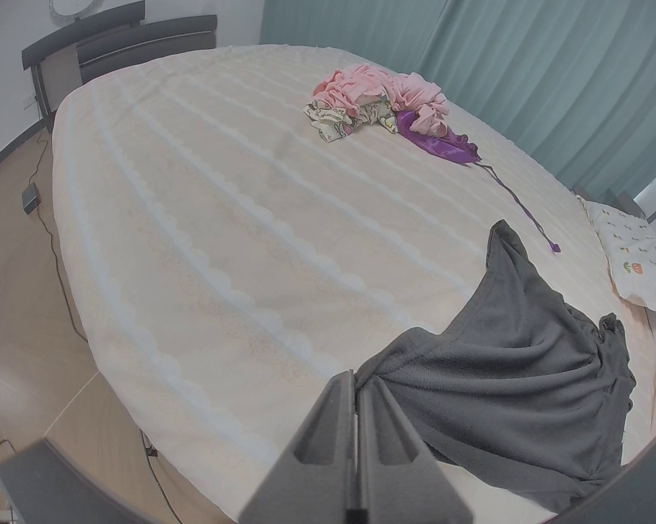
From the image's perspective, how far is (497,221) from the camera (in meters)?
0.321

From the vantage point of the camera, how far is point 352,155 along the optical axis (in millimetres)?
331

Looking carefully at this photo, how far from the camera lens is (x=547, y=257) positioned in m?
0.311

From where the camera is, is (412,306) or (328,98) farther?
(328,98)

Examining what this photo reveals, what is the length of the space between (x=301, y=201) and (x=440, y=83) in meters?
1.549

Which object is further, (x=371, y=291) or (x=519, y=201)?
(x=519, y=201)

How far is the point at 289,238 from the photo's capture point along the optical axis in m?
0.218

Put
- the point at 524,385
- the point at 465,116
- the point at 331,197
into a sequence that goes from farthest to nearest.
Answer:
the point at 465,116 → the point at 331,197 → the point at 524,385

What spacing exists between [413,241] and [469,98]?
1481mm

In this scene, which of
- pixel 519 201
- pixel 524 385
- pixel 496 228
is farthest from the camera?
pixel 519 201

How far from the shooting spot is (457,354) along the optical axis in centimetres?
14.3

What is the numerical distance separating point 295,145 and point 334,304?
0.251 meters

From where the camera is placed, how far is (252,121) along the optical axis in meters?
0.333

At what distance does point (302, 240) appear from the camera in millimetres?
220

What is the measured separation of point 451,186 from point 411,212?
14.4 cm

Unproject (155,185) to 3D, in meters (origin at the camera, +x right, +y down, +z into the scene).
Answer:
(-0.204, -0.089, 0.223)

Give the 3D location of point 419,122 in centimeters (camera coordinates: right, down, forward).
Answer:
(17.4, -27.9, 37.4)

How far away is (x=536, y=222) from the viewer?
0.370 meters

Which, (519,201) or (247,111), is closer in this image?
(247,111)

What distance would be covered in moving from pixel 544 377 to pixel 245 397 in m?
0.258

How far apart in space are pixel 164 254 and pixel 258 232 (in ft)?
0.297

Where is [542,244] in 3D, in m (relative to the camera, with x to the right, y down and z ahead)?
(0.433, -0.037, 0.330)

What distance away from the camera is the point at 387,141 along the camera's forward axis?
388mm
